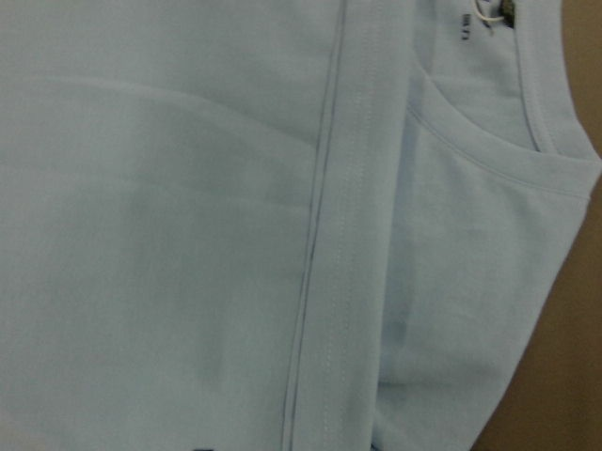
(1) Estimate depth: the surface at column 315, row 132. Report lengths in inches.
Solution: 9
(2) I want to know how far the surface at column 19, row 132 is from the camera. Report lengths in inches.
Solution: 9
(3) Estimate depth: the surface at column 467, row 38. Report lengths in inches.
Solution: 9
